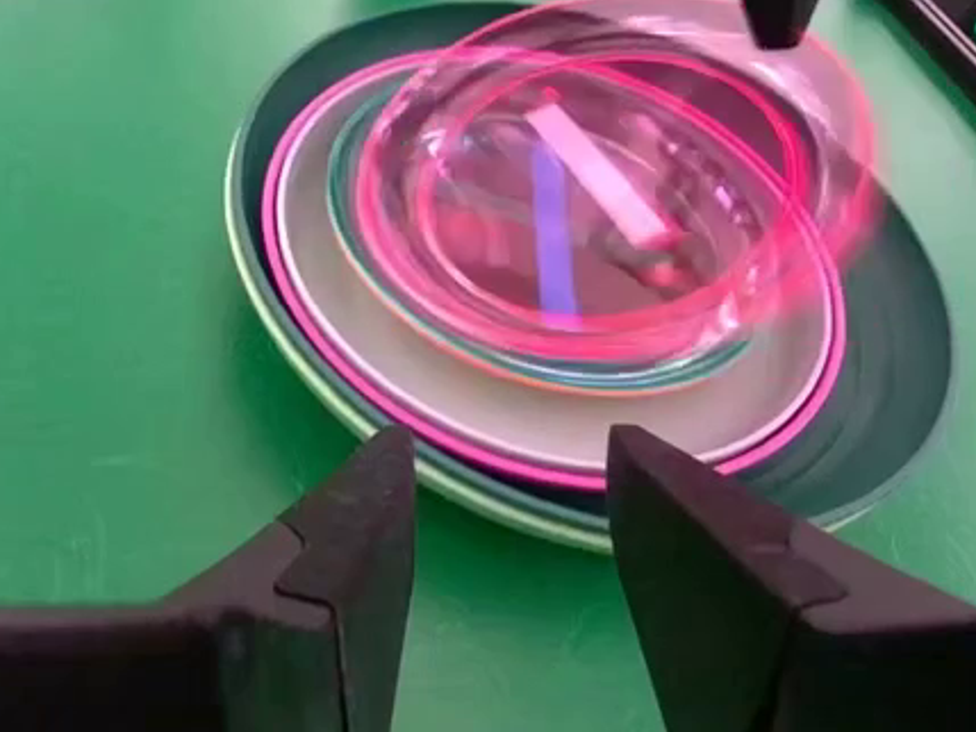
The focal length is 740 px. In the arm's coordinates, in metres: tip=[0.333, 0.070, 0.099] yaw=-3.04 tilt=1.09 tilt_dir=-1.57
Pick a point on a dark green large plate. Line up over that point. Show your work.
Dark green large plate: at (892, 373)
Going straight down, the gripper lands at: (401, 686)
Error right in the picture: about 0.146 m
Error up in the picture: about 0.088 m
Picture right, in the arm's axes = (cos(yaw), sin(yaw)) = (cos(-3.04), sin(-3.04)) = (-0.995, -0.101)
Picture up, in the arm's axes = (-sin(yaw), cos(yaw)) = (0.101, -0.995)
Move = error right * picture right + error up * picture up = 0.146 * (-0.995, -0.101) + 0.088 * (0.101, -0.995) = (-0.136, -0.102) m
New position = tip + move = (0.333, 0.070) + (-0.136, -0.102) = (0.197, -0.032) m
Distance to move = sqrt((-0.136)^2 + (-0.102)^2) = 0.170 m
Already lined up (within 0.02 m)? 0.170 >= 0.02, so no
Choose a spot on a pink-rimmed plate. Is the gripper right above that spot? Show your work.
Pink-rimmed plate: at (305, 237)
Going straight down, the gripper lands at: (401, 686)
Error right in the picture: about -0.038 m
Error up in the picture: about 0.115 m
Picture right, in the arm's axes = (cos(yaw), sin(yaw)) = (cos(-3.04), sin(-3.04)) = (-0.995, -0.101)
Picture up, in the arm's axes = (-sin(yaw), cos(yaw)) = (0.101, -0.995)
Move = error right * picture right + error up * picture up = -0.038 * (-0.995, -0.101) + 0.115 * (0.101, -0.995) = (0.049, -0.111) m
New position = tip + move = (0.333, 0.070) + (0.049, -0.111) = (0.382, -0.041) m
Distance to move = sqrt(0.049^2 + (-0.111)^2) = 0.121 m
Lined up (within 0.02 m)? 0.121 >= 0.02, so no
